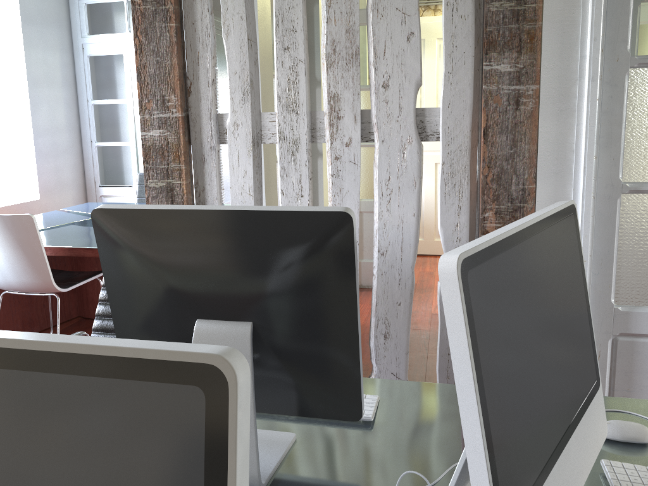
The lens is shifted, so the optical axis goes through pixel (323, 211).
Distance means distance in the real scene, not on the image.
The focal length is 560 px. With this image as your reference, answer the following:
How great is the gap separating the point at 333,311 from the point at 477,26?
4.35 feet

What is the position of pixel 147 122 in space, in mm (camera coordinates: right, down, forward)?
(-681, -345, 2164)

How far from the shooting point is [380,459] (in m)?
1.05

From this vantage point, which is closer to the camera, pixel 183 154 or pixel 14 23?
pixel 183 154

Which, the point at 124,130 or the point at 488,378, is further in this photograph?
the point at 124,130

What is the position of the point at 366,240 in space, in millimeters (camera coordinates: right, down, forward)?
(344, 229, 4512)

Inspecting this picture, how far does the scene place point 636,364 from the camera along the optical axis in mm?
1972

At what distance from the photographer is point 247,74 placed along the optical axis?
2.09m

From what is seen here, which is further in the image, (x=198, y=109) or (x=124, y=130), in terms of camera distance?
(x=124, y=130)

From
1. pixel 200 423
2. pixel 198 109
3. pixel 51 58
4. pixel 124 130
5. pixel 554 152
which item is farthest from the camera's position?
pixel 124 130

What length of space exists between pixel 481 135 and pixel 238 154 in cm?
90

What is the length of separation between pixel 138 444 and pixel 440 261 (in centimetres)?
35

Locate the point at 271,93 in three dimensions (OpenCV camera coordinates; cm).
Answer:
(-24, -53, 250)

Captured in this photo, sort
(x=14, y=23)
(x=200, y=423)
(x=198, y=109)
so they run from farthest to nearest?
(x=14, y=23) > (x=198, y=109) > (x=200, y=423)

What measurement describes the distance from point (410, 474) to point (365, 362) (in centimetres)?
221

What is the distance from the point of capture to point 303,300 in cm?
96

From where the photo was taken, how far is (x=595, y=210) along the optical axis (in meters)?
1.90

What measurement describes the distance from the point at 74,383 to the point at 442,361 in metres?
1.89

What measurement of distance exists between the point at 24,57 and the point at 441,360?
476 centimetres

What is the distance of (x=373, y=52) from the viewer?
198cm

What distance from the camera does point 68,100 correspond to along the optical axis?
5677 millimetres

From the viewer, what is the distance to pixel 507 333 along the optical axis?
671mm

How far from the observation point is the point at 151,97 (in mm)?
2146
